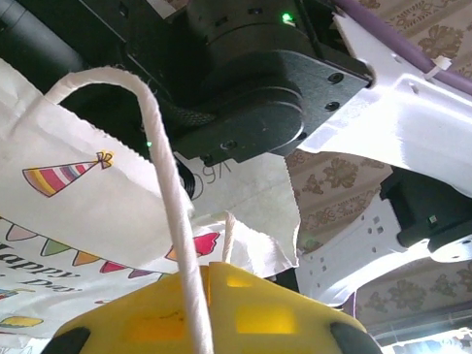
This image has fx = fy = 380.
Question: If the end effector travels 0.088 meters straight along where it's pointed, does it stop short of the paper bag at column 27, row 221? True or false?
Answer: false

